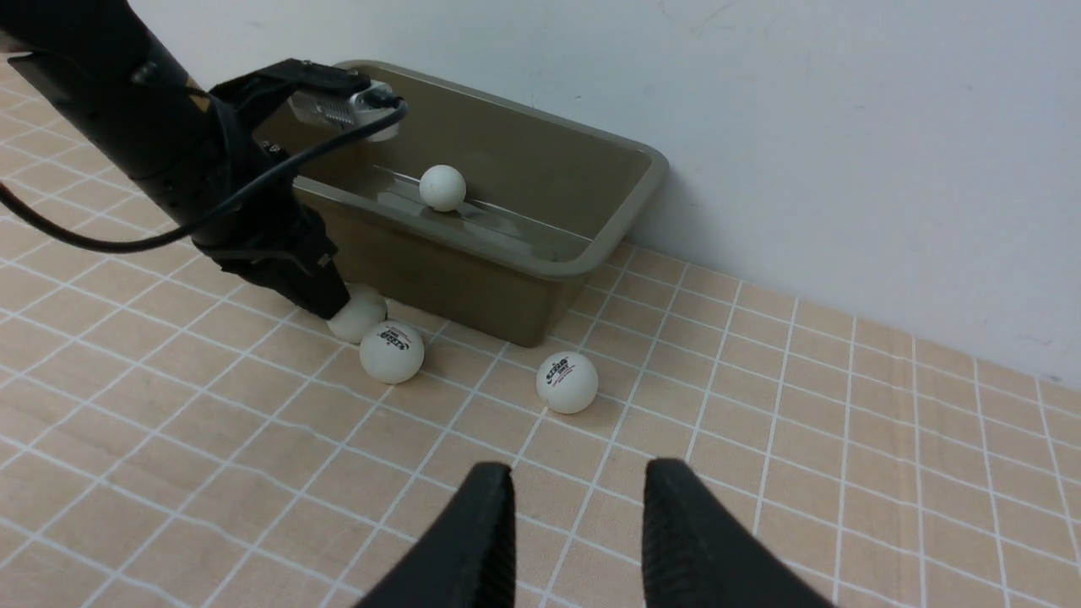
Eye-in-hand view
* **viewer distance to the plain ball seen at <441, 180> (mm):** 650
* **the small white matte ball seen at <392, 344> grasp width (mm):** 39
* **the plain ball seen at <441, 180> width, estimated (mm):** 39
